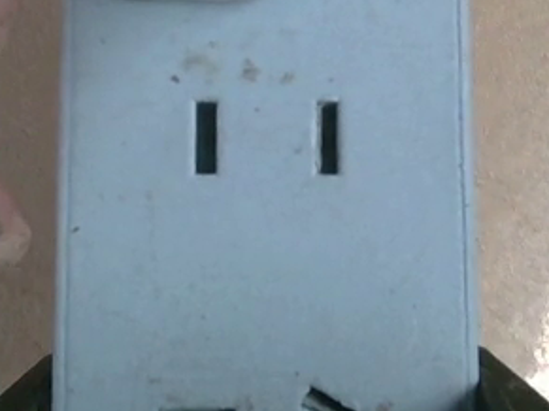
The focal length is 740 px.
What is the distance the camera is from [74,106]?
0.078 metres

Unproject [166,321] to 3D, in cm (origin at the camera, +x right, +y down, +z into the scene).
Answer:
(-1.1, 1.2, 7.7)

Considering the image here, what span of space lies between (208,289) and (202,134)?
0.64 inches

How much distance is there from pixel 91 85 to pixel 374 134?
0.031 m

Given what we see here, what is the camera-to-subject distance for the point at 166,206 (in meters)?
0.078

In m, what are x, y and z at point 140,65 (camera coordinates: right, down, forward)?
(-0.014, -0.015, 0.078)

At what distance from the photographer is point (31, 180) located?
0.539 ft

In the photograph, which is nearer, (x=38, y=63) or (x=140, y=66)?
(x=140, y=66)

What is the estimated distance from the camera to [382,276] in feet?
0.254

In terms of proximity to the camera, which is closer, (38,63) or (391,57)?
(391,57)

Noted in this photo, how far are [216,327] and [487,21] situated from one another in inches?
5.20

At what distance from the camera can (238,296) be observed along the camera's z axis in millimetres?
77

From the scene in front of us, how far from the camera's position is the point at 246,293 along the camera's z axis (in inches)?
3.04

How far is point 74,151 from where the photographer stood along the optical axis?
0.078 meters

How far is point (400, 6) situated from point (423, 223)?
2.3 cm

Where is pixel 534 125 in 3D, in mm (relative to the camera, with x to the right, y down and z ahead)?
(63, -20, 178)

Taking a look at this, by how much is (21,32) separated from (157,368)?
0.117 m

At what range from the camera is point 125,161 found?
3.06 inches

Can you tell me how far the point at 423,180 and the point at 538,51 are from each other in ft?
0.392

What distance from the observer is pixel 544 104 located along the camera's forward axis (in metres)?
0.179

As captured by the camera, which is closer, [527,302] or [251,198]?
[251,198]
